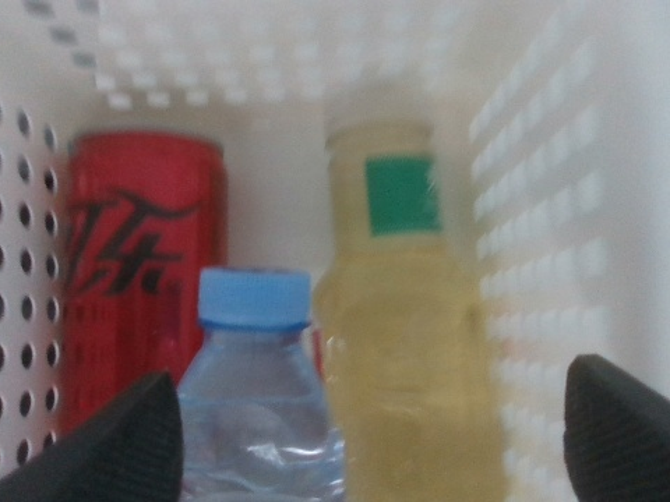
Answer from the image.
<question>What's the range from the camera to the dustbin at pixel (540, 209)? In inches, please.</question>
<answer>about 8.1 inches</answer>
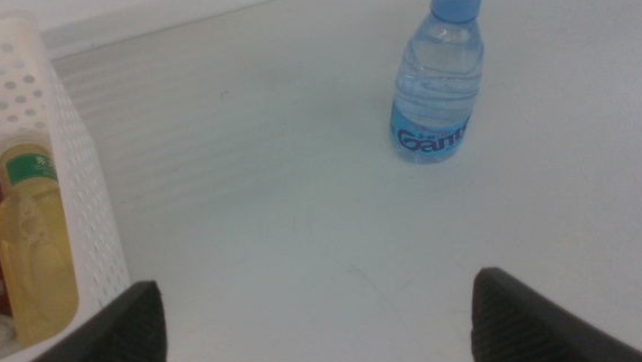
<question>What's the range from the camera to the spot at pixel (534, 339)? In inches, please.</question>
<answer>about 3.7 inches</answer>
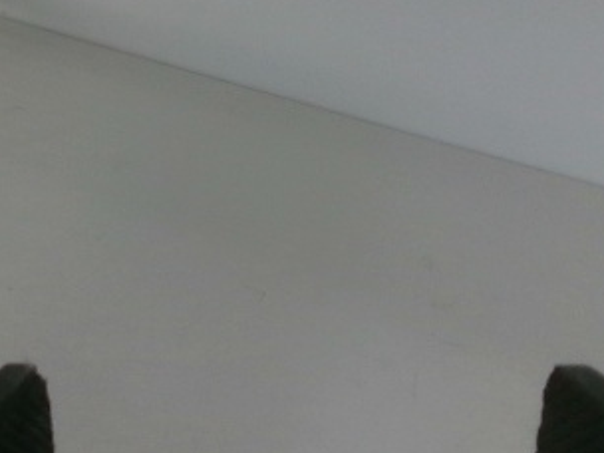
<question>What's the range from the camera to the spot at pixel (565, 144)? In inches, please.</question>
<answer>about 24.5 inches</answer>
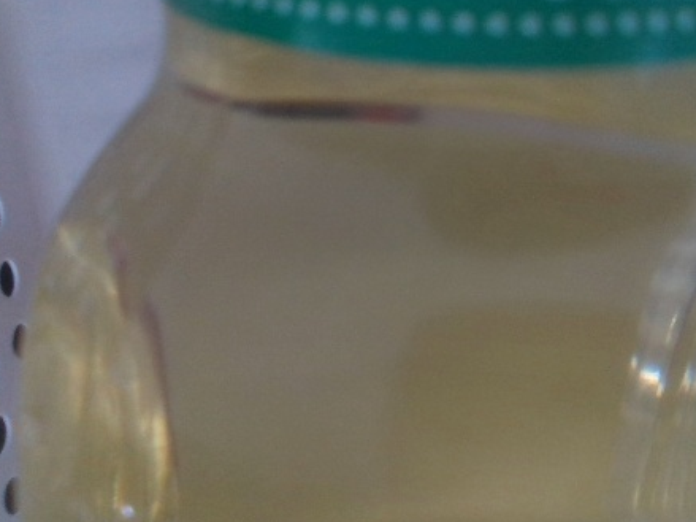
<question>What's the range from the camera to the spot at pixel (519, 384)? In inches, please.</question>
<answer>about 7.5 inches</answer>
